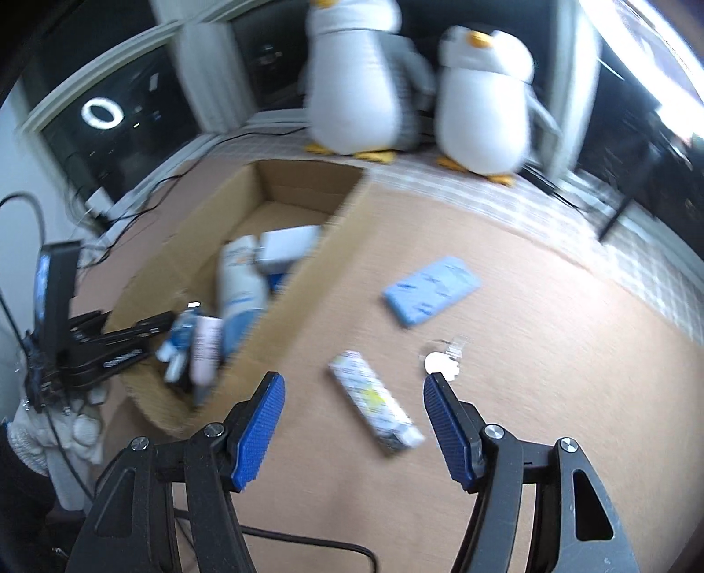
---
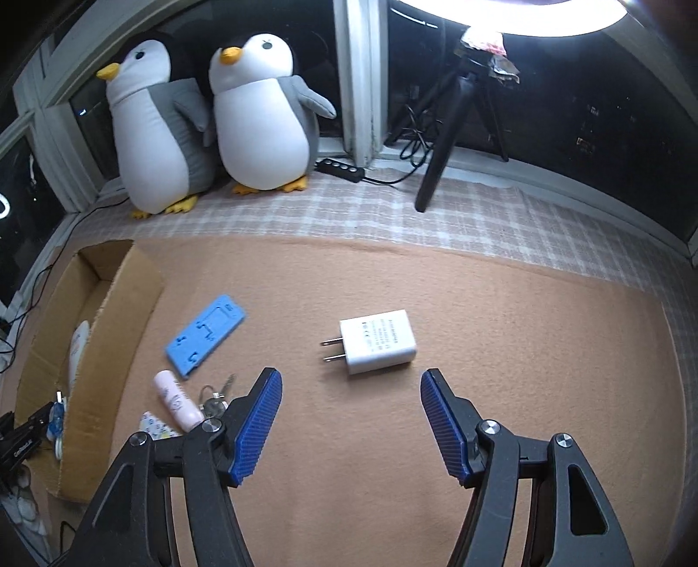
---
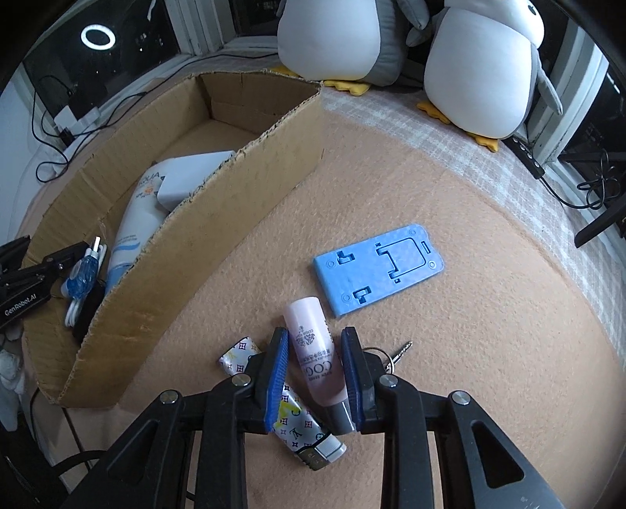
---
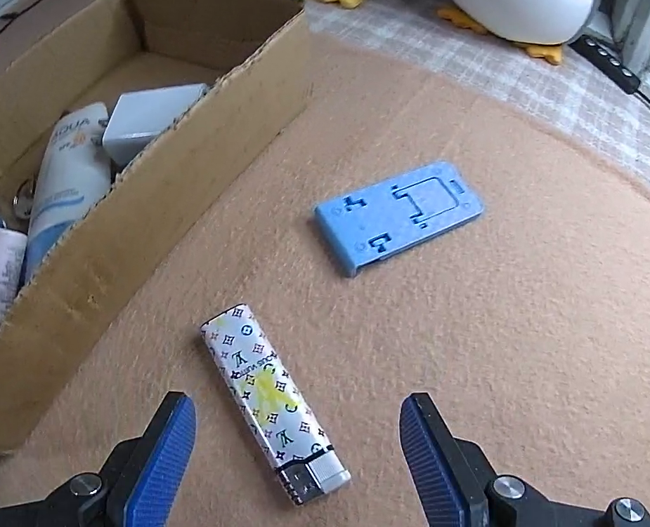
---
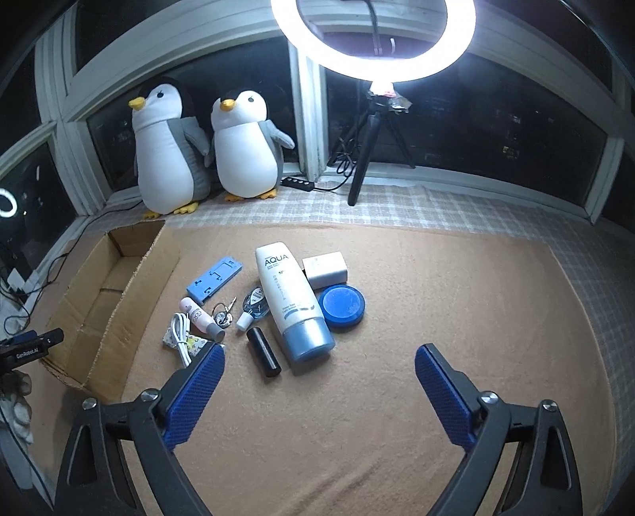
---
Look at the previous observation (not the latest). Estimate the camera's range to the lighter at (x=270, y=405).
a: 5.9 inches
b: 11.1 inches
a: 5.9 inches
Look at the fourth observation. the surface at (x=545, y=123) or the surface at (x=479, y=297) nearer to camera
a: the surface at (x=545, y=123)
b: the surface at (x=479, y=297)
b: the surface at (x=479, y=297)
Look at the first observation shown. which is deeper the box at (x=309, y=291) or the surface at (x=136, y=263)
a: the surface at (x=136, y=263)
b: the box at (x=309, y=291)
a: the surface at (x=136, y=263)
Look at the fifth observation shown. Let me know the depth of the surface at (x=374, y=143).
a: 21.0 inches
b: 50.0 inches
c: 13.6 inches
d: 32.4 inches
c: 13.6 inches
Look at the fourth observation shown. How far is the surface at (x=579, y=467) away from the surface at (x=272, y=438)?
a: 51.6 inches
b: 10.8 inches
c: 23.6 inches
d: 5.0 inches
d: 5.0 inches
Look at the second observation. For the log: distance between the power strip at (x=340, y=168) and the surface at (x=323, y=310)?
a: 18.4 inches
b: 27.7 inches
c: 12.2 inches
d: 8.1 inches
d: 8.1 inches
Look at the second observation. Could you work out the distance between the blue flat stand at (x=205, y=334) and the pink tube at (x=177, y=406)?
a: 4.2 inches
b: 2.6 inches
b: 2.6 inches
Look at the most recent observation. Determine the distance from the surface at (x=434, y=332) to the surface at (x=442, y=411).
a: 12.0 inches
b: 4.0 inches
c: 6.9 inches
c: 6.9 inches
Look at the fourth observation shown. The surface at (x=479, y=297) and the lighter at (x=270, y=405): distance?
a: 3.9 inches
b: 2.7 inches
a: 3.9 inches
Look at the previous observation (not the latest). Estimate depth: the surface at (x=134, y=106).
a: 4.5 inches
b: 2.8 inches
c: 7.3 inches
c: 7.3 inches
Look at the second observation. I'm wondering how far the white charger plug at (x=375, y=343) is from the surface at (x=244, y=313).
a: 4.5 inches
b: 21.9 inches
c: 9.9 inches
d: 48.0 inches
a: 4.5 inches
